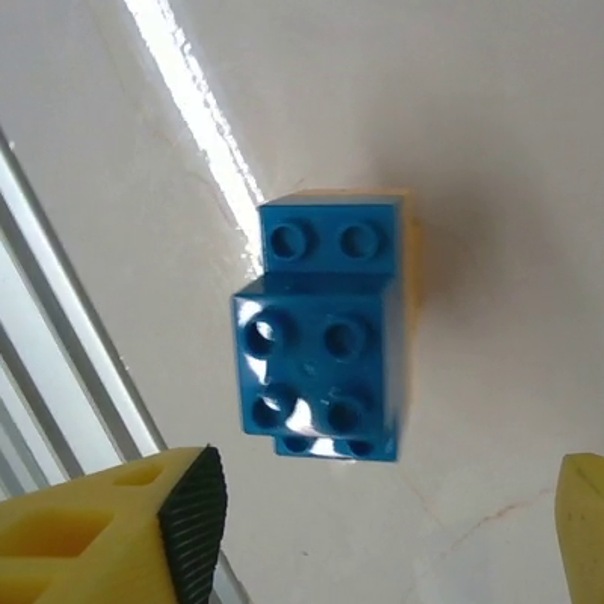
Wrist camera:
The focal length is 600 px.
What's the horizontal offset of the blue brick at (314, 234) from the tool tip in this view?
left: 0.7 inches
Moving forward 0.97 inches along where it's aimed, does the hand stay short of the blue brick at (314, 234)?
yes
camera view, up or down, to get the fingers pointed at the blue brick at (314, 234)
up
